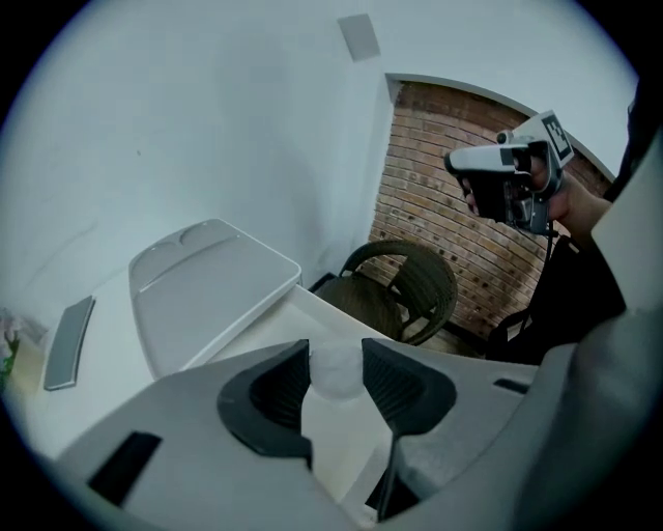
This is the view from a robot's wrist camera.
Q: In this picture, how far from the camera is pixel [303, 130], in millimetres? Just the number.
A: 495
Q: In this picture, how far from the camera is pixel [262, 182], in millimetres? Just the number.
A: 491
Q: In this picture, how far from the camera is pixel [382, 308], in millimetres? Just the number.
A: 759
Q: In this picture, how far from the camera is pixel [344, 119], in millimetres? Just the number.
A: 606
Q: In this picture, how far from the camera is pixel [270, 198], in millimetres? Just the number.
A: 555
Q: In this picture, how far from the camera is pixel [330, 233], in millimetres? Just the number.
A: 1022
